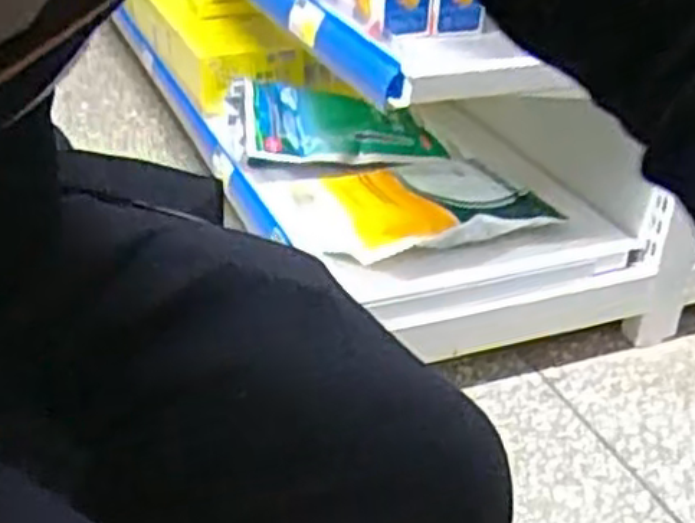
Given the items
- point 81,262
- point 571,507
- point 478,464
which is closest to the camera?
point 81,262

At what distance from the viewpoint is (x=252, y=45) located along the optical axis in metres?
1.17

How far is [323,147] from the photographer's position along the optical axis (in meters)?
1.05

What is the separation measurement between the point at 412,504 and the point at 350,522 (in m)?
0.03

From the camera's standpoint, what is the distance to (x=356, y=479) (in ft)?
1.48

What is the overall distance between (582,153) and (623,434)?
0.31 meters

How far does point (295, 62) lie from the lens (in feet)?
3.94

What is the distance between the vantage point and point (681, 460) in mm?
830

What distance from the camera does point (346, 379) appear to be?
18.66 inches

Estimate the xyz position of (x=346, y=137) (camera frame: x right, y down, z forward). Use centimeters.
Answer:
(-0.2, -13.9, 106.0)

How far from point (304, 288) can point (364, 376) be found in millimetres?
59

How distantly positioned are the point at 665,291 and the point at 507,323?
0.539 ft

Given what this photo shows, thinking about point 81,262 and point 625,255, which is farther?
point 625,255

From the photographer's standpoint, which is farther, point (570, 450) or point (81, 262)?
point (570, 450)

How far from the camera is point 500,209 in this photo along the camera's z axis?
0.89 metres

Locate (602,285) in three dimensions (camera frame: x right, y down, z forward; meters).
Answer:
(0.254, 0.025, 0.929)

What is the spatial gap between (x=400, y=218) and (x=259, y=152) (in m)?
0.22

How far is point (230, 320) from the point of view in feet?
1.52

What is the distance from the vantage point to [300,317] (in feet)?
1.59

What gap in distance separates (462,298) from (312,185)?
0.19 meters

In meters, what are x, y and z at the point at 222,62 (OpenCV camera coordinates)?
(-0.155, -0.243, 1.154)

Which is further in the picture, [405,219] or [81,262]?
[405,219]

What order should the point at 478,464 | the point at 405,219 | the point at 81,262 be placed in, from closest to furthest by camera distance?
the point at 81,262 < the point at 478,464 < the point at 405,219
